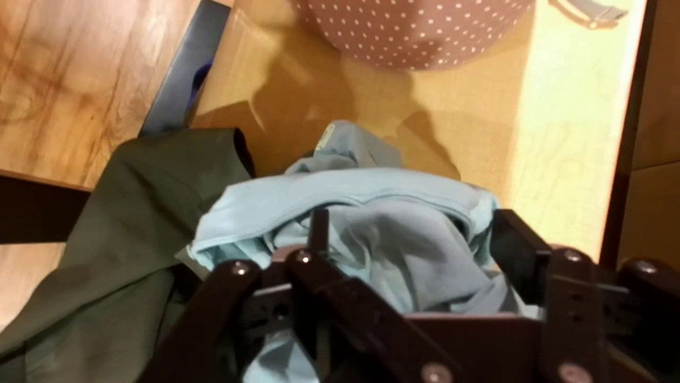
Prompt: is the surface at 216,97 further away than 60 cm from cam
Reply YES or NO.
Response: NO

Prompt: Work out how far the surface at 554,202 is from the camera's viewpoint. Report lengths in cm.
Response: Around 45.0 cm

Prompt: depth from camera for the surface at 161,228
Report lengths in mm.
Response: Around 368 mm

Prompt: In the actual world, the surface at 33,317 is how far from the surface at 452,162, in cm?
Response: Around 43.6 cm

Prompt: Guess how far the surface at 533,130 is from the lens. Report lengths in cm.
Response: Around 45.9 cm

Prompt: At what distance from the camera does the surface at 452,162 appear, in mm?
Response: Around 447 mm

